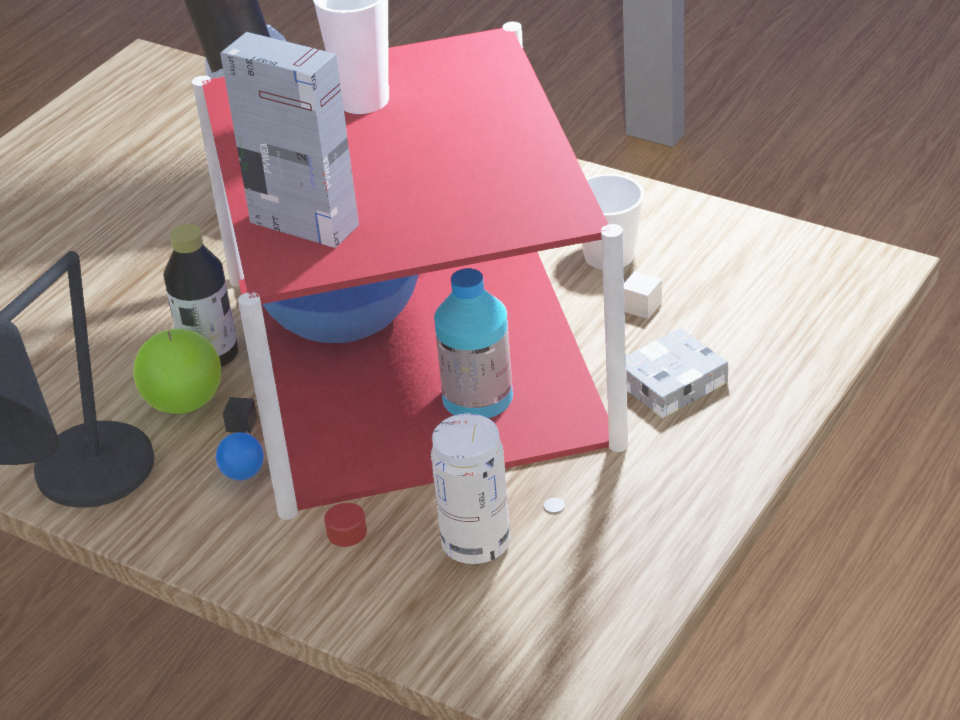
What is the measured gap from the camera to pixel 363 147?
69.30 inches

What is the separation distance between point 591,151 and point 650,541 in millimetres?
2016

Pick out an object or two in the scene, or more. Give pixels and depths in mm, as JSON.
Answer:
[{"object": "box", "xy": [291, 138], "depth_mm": 1587}, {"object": "coin", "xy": [554, 505], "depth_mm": 1728}]

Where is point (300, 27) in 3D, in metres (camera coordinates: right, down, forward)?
(-0.381, -0.705, 4.071)

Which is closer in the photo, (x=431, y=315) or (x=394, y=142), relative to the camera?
(x=394, y=142)

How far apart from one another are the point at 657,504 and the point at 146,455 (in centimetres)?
47.8

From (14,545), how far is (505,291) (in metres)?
1.231

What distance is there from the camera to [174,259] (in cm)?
185.2

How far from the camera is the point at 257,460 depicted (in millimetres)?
1766

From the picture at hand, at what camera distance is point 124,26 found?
162.53 inches

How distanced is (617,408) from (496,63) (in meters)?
0.367

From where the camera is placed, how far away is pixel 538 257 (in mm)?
2012

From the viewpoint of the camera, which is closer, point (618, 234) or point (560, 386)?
point (618, 234)

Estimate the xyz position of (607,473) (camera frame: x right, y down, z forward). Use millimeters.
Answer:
(117, 104, 1759)

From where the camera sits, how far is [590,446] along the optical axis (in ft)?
5.840

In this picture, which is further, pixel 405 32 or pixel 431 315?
pixel 405 32

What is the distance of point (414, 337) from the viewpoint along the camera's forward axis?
1921 millimetres

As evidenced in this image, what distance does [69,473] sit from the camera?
1783 millimetres
